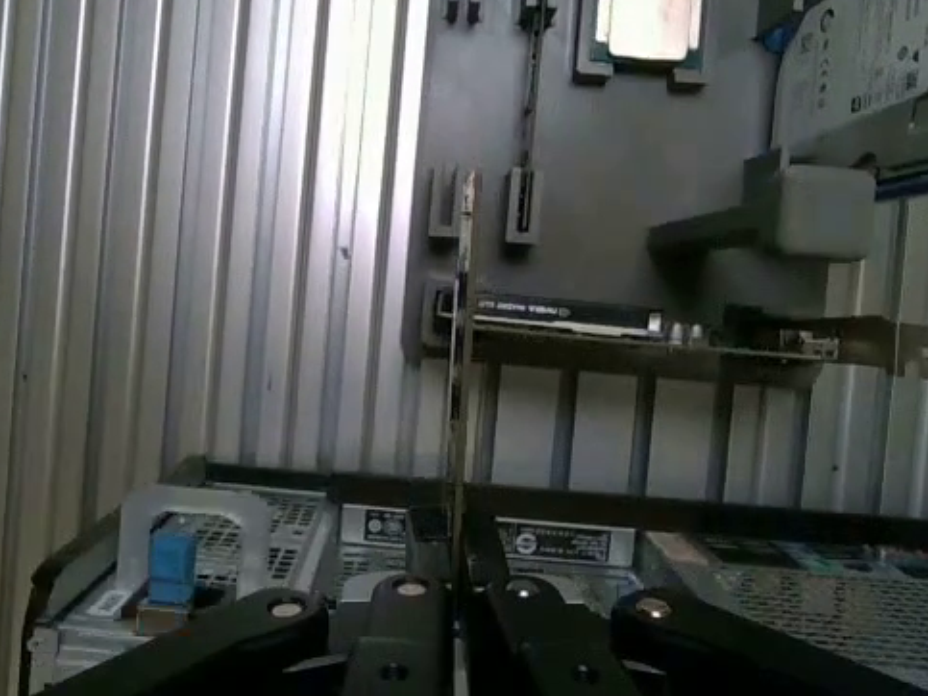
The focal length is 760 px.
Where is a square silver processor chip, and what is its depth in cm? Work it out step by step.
Pixel: (648, 20)
Edges: (597, 12), (701, 19)
Size in pixels = sqrt((701 - 597)**2 + (19 - 12)**2) = 104 px
Actual size ~ 4.9 cm
Distance = focal length * actual size / size in pixels = 760 * 4.9 / 104 = 35.8 cm
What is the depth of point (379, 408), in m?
0.38
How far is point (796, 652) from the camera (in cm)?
8.8
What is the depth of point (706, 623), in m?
0.10
